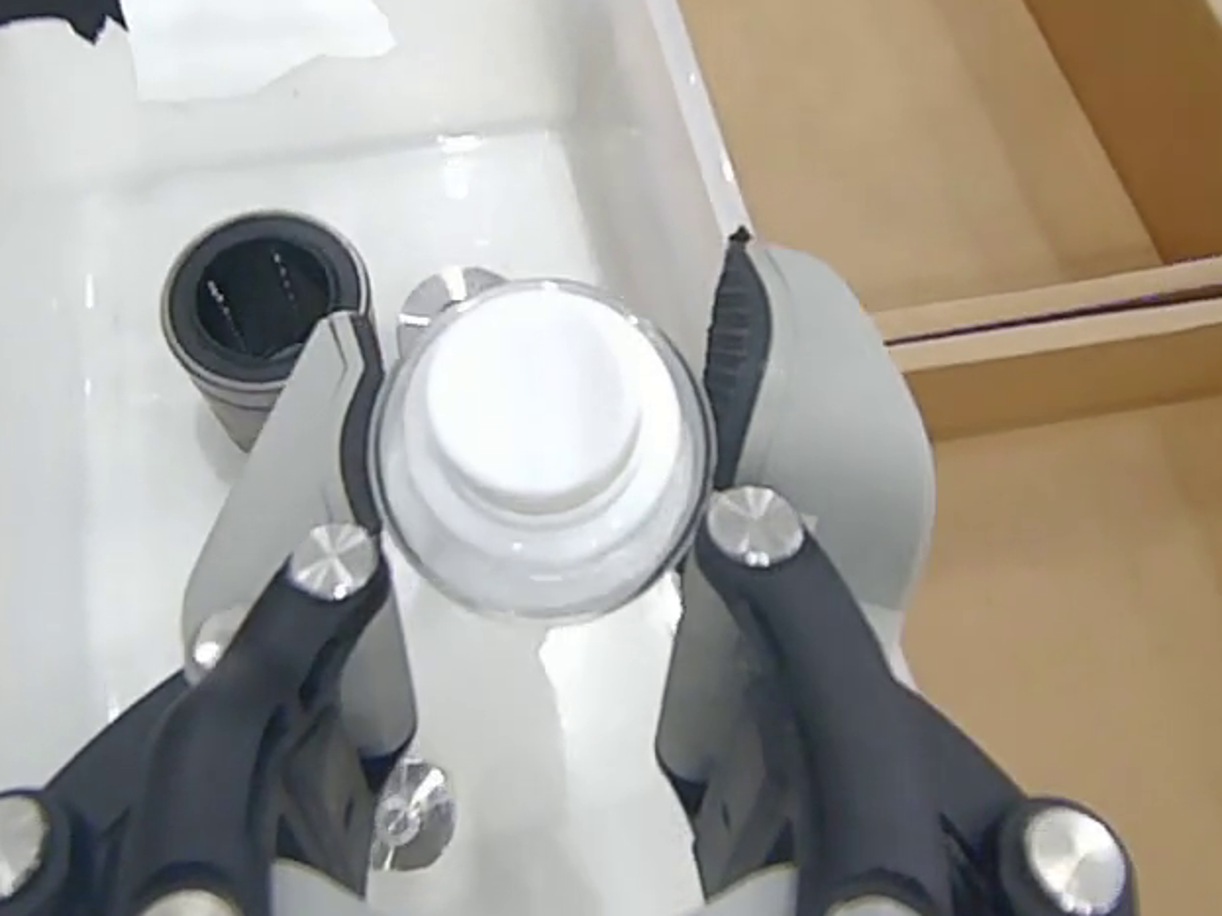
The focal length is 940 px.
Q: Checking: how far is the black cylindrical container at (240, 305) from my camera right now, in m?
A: roughly 0.261 metres
